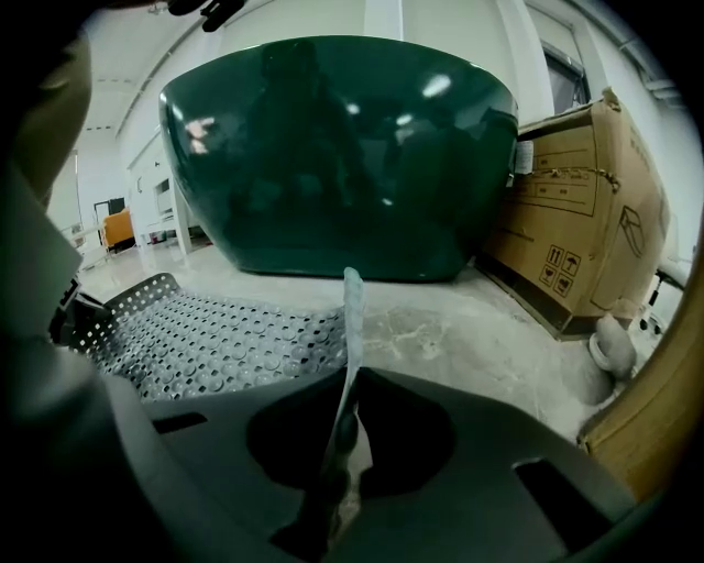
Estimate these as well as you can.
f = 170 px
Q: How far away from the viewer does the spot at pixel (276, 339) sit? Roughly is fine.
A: 0.23 meters.
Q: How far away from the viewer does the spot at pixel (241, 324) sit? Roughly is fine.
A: 0.24 meters.
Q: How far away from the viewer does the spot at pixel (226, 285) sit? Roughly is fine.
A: 0.38 meters.
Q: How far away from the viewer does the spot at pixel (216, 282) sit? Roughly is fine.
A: 0.40 meters.
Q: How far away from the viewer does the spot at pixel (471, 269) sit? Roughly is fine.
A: 0.53 meters.
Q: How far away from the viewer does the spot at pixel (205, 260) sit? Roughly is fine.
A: 0.56 meters.
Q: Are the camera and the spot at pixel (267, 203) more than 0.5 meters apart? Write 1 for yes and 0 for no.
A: 0
